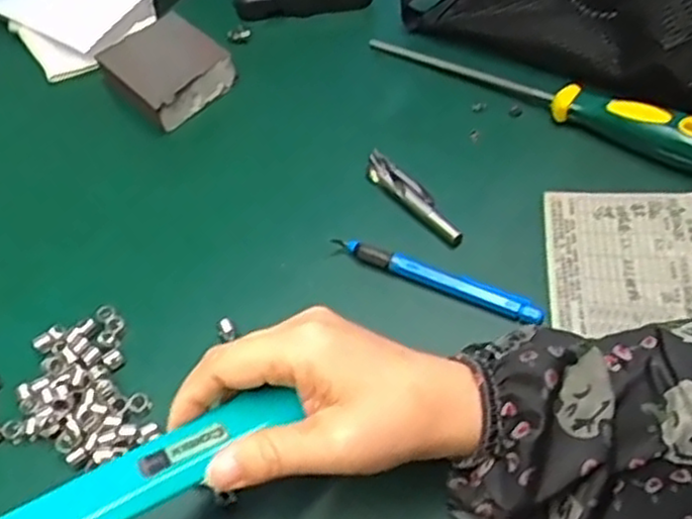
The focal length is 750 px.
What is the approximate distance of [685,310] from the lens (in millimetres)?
408

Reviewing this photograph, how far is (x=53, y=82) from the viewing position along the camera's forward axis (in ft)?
1.858

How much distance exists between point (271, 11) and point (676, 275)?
1.167ft

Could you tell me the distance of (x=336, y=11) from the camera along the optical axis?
1.913 ft

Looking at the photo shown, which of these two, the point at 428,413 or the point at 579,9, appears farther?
the point at 579,9

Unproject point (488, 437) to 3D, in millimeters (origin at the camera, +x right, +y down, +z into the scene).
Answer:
(57, 71, 299)

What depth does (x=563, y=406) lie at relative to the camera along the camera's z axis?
30.5 centimetres

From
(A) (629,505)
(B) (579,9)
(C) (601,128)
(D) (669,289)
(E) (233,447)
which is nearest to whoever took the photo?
(E) (233,447)

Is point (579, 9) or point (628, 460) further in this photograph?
point (579, 9)

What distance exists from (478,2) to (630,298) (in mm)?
244

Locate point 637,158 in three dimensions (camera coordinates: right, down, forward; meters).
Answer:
(0.185, -0.064, 0.473)

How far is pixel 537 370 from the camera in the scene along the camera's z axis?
30.3cm

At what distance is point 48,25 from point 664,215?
1.553 feet

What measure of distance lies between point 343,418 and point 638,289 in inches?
8.42

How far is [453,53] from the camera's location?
53.5 cm

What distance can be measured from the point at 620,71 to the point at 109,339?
36.5cm

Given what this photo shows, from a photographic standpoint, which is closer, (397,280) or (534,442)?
(534,442)

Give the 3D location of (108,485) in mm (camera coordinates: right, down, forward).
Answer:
(-90, 86, 285)

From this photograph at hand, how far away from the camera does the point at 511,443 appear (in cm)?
29.8

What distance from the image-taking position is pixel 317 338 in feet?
0.970

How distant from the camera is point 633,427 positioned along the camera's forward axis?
1.010 ft

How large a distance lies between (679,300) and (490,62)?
0.698 feet

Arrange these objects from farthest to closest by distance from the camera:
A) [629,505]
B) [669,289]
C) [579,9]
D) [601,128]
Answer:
[579,9] → [601,128] → [669,289] → [629,505]
